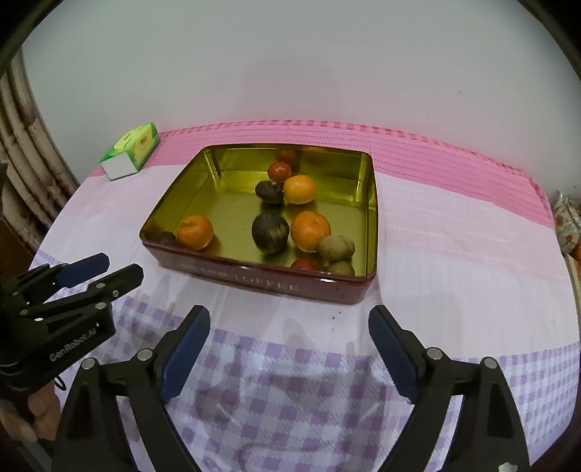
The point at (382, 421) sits 12.2 cm from the camera.
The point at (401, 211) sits 25.1 cm from the camera.
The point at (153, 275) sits 22.7 cm from the camera.
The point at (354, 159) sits 25.6 cm from the camera.
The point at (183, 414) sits 14.2 cm from the camera.
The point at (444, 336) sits 16.2 cm from the camera.
